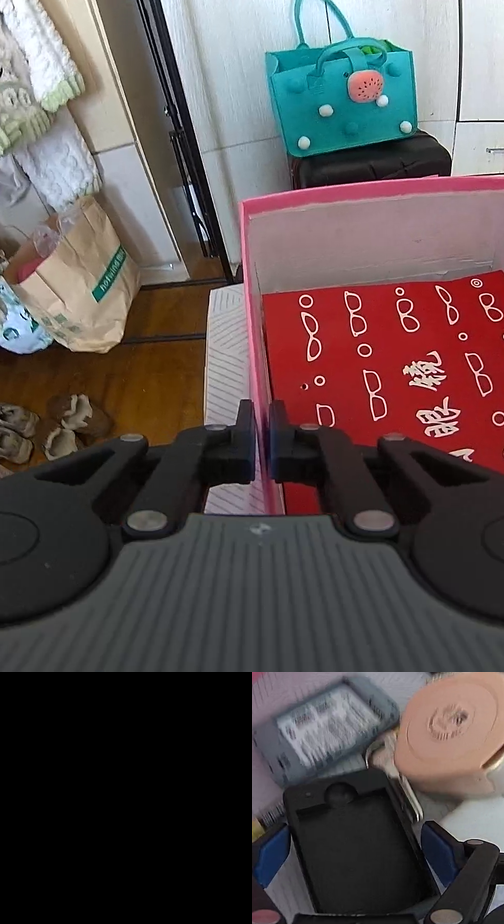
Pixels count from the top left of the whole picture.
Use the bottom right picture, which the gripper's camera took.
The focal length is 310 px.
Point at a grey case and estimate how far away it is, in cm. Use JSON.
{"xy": [325, 729], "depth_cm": 20.8}
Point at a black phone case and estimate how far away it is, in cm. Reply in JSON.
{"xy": [354, 845], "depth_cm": 15.4}
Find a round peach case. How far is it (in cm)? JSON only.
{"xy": [458, 738], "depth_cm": 15.2}
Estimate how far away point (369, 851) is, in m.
0.152
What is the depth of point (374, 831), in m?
0.158
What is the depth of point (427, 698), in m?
0.183
